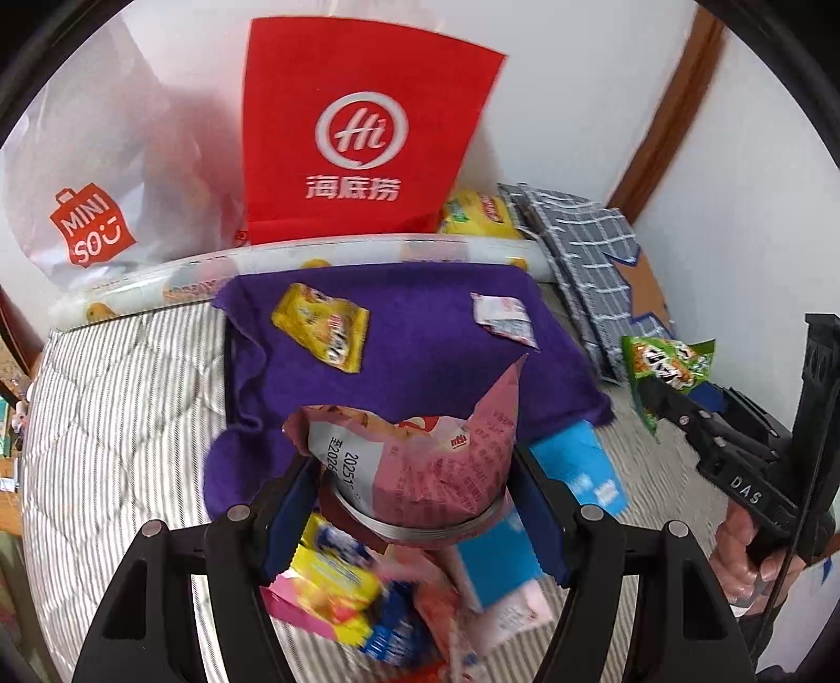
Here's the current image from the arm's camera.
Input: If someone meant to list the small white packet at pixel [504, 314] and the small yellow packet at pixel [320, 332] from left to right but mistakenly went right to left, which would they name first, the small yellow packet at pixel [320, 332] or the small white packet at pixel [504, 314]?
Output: The small white packet.
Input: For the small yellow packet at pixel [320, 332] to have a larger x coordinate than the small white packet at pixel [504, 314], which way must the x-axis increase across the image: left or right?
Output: Left.
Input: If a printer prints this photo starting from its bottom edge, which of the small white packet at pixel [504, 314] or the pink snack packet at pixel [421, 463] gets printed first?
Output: The pink snack packet.
